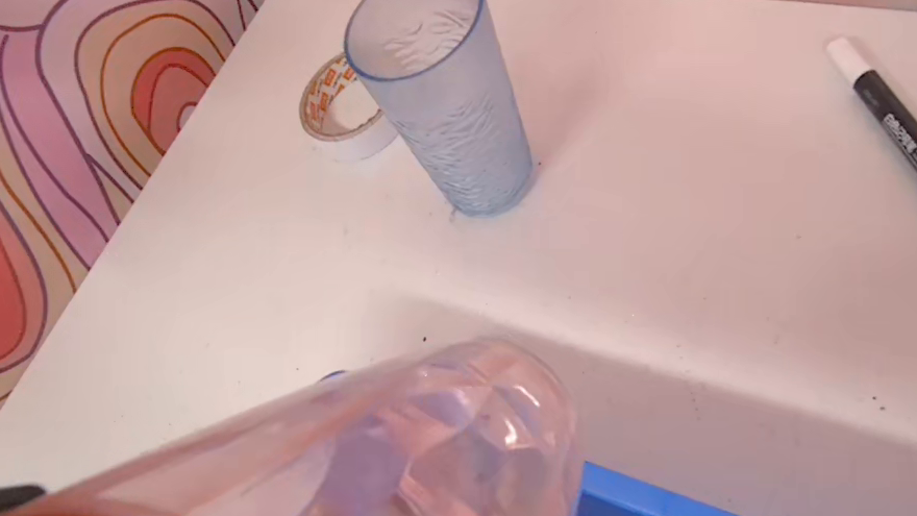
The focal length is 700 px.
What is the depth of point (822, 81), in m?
0.446
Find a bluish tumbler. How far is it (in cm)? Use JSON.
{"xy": [450, 93], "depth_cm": 38.2}
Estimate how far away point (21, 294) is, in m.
0.630
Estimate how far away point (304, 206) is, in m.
0.549
